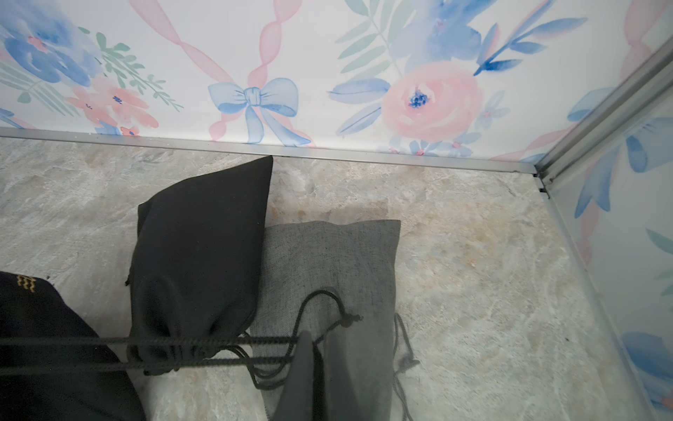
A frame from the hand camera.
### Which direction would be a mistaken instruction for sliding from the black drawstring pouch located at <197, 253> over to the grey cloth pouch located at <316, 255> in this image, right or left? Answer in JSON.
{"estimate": "left"}

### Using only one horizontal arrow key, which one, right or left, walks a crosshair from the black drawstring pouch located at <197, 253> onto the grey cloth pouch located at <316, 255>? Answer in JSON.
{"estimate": "right"}

